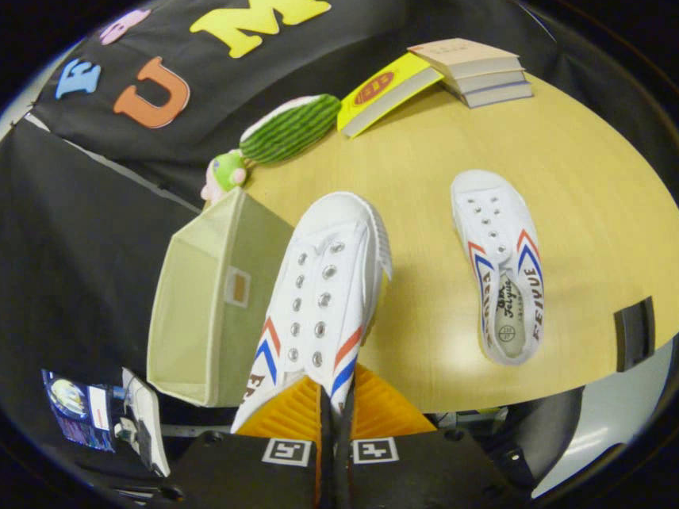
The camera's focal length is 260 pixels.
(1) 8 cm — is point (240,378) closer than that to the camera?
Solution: nope
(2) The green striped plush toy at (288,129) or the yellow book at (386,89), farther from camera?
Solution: the green striped plush toy
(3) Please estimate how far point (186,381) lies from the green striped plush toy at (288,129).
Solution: ~61.0 cm
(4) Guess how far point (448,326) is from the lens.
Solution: ~24.6 cm
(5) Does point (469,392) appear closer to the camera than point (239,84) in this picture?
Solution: yep
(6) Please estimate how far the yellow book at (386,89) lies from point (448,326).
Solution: ~49.8 cm
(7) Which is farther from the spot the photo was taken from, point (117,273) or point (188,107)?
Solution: point (117,273)
